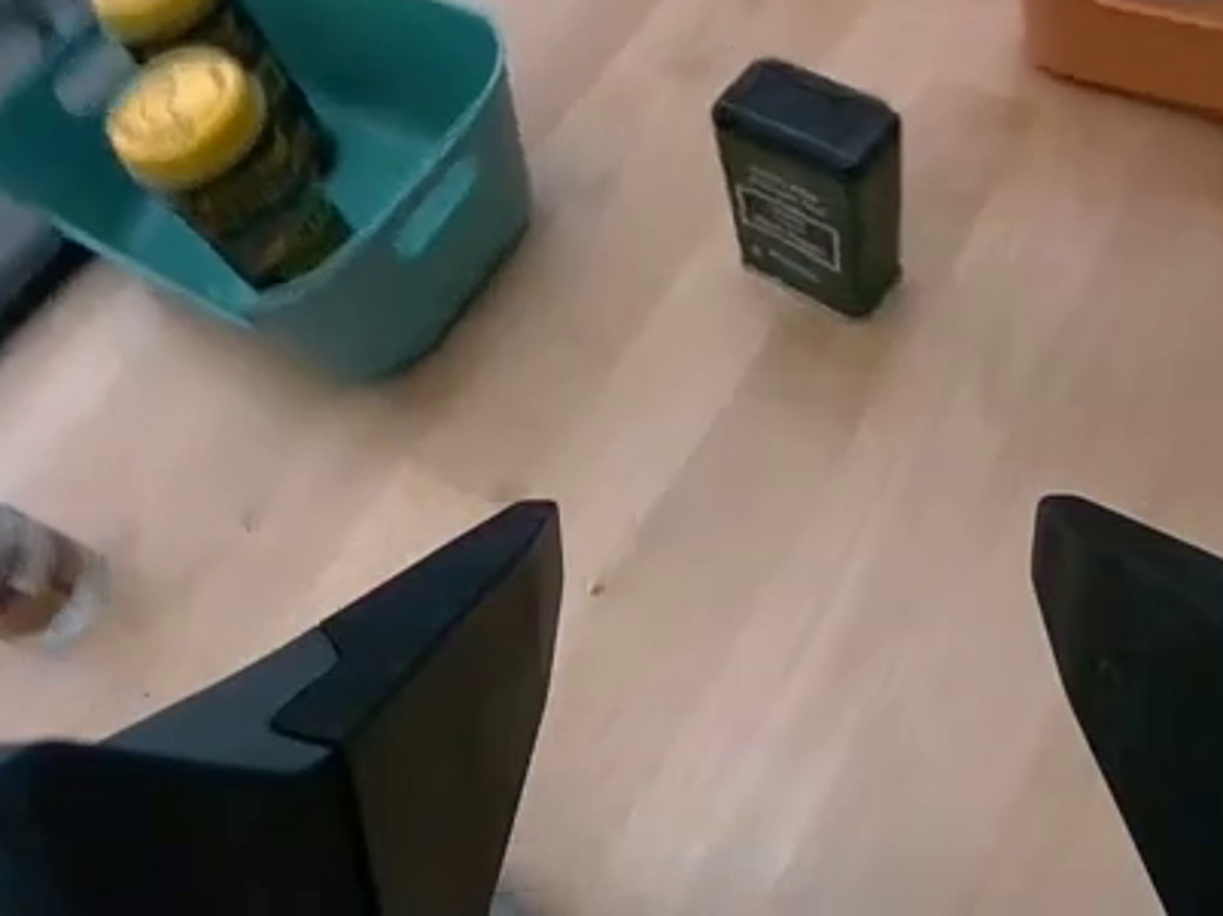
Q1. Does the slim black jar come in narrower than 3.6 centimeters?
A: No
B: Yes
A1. A

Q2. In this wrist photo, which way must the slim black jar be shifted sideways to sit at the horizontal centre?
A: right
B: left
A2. B

